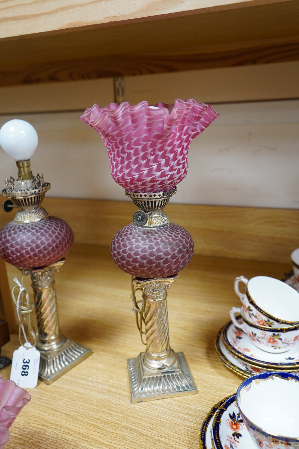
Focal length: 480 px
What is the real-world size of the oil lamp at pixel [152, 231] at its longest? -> 416 mm.
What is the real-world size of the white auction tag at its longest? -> 73 mm.
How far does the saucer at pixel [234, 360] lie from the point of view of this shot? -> 769 mm.
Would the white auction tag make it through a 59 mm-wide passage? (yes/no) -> Yes.
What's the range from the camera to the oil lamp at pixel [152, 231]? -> 677 mm.
